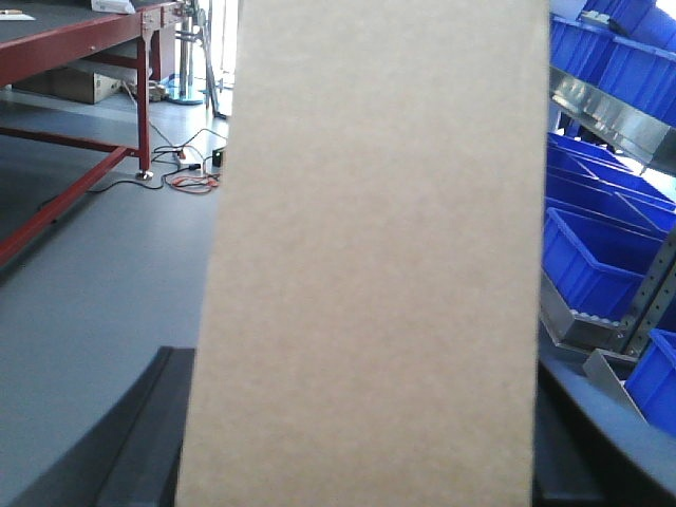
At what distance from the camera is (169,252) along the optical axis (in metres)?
2.155

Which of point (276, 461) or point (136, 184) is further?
point (136, 184)

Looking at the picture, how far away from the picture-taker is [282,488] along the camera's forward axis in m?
0.072

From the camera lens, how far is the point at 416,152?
0.250 feet

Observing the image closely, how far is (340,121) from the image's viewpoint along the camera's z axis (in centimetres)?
7.7

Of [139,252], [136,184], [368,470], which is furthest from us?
[136,184]

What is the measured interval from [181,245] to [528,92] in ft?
7.417

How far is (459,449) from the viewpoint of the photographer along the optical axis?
2.85 inches

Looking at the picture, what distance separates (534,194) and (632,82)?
5.682ft

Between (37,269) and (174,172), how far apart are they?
1234mm

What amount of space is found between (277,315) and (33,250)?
7.325ft

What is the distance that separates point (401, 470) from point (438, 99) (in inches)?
2.08

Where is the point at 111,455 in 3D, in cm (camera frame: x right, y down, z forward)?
(-3.1, 3.0, 7.2)

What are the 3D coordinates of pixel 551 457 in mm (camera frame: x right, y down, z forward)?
(32, 33, 79)

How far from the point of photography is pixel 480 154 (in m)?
0.077

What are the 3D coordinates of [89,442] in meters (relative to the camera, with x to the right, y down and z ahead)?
(-0.035, 0.029, 0.075)

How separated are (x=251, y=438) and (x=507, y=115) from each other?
0.193ft

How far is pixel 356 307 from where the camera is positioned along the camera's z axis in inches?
2.90

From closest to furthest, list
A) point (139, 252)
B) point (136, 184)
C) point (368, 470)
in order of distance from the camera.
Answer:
point (368, 470) < point (139, 252) < point (136, 184)

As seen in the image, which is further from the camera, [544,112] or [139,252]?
[139,252]

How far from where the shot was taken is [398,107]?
0.252 feet

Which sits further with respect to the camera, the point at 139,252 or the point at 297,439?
the point at 139,252

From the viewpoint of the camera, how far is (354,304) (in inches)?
2.90
